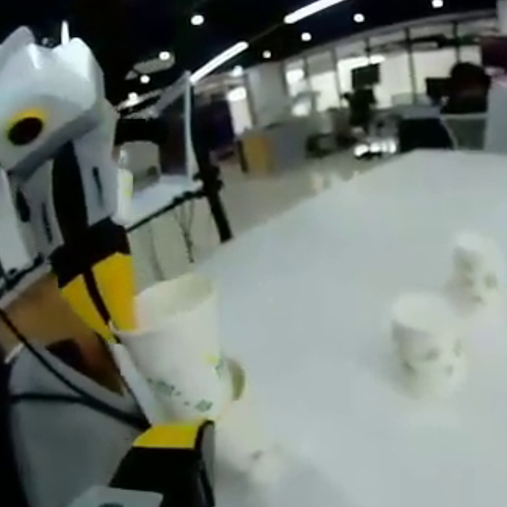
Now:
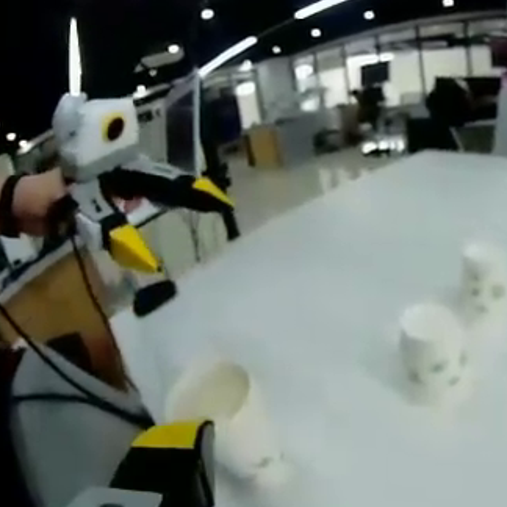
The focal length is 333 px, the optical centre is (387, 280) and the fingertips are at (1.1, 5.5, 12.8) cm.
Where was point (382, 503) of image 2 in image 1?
[378, 496]
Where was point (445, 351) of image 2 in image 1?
[439, 341]
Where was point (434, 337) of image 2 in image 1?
[428, 327]
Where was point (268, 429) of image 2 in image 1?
[262, 422]
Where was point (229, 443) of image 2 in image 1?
[224, 439]
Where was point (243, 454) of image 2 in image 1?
[236, 448]
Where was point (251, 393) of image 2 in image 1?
[246, 389]
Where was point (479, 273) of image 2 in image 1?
[472, 263]
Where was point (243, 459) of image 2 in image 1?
[237, 453]
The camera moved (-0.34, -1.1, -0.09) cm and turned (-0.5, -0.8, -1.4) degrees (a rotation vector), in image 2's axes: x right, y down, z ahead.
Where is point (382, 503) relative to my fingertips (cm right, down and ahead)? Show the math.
In image 1: (378, 496)
Lens distortion: too large to triangulate
Depth by eye ≈ 21.7 cm
Right of the camera ≈ -0.3 cm
Down from the camera ≈ 17.3 cm
Offset = (right, down, depth) - fingertips = (-0.3, 17.3, 21.7) - (1.1, 5.5, 12.8) = (-1.4, 11.8, 8.9) cm
Is that point where the fingertips would close? no
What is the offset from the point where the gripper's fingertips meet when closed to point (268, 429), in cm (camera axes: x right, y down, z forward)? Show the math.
In image 1: (262, 422)
Lens distortion: too large to triangulate
Depth by eye ≈ 22.8 cm
Right of the camera ≈ -9.2 cm
Down from the camera ≈ 11.5 cm
Offset = (right, down, depth) - fingertips = (-9.2, 11.5, 22.8) - (1.1, 5.5, 12.8) = (-10.3, 6.0, 10.0) cm
Is that point where the fingertips would close? no
